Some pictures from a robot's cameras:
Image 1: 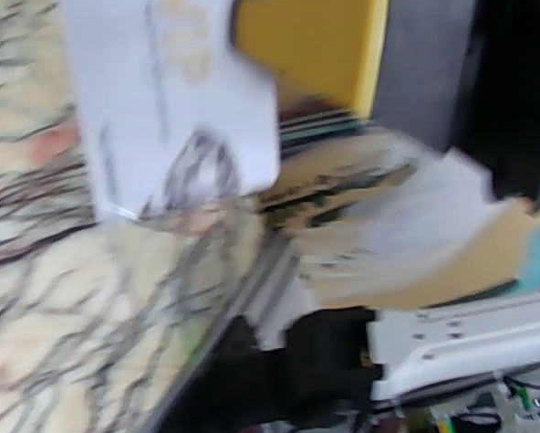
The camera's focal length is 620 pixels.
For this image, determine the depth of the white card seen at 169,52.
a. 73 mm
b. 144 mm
b
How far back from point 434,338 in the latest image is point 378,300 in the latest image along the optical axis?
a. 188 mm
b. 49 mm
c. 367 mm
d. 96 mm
c
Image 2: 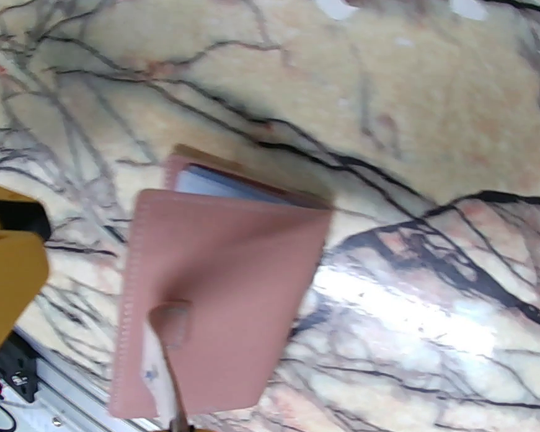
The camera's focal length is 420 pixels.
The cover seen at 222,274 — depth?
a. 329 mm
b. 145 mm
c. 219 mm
b
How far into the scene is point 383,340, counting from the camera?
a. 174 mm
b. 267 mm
a
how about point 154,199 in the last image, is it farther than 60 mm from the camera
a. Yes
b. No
a
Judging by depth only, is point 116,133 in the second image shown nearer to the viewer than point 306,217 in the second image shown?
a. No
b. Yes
a
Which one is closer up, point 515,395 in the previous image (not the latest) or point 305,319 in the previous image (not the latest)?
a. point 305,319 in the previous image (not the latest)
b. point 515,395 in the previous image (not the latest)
a
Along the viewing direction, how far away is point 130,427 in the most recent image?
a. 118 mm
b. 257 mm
b
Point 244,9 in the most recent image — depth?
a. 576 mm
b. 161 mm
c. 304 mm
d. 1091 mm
b
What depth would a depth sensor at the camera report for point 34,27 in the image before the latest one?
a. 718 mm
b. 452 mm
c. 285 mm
b
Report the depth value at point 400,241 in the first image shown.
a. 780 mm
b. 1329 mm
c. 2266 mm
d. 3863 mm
a
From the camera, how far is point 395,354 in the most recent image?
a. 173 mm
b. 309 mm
a
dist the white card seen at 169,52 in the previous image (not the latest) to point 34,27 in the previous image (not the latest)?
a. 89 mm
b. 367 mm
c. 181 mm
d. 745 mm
b
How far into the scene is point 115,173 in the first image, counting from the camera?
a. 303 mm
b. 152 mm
b
